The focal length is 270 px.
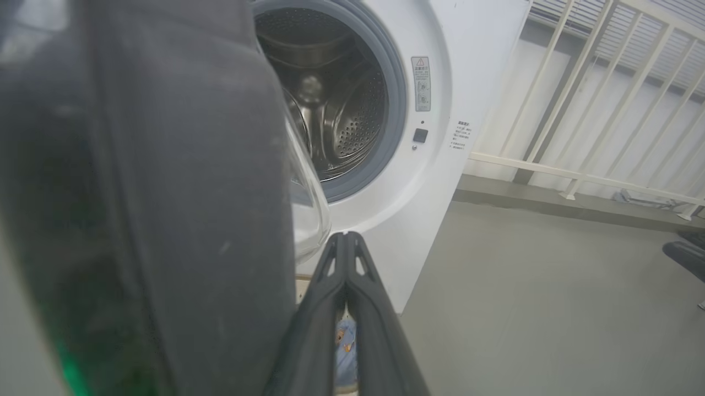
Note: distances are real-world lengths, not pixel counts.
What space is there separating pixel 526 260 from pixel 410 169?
0.786m

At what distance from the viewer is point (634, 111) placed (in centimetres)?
120.1

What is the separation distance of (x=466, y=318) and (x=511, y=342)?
11.4cm

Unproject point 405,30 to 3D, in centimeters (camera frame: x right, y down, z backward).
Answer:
(7.5, -22.3, -37.1)

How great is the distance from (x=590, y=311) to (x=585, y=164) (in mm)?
868

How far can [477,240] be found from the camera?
3.422ft

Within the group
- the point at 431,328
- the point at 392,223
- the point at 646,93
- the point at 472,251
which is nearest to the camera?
the point at 392,223

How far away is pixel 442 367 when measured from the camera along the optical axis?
0.569 m

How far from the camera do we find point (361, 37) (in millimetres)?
368

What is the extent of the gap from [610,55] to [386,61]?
129.6 centimetres

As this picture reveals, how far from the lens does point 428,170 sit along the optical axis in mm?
473

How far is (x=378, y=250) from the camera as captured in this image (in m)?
0.544

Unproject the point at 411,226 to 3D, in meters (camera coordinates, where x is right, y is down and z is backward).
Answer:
(0.116, 0.066, -0.523)

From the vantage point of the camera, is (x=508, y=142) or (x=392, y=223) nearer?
(x=392, y=223)

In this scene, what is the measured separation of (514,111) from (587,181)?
0.564m

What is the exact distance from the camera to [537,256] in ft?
3.327

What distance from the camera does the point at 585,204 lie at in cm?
140.3

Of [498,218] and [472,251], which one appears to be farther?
[498,218]

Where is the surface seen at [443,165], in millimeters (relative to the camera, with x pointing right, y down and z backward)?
(158, -46, -465)

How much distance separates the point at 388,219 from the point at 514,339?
0.488 meters

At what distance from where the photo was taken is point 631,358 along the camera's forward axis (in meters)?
0.666

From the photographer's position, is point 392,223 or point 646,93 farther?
point 646,93

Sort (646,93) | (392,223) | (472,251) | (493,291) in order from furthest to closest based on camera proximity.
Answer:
(646,93), (472,251), (493,291), (392,223)
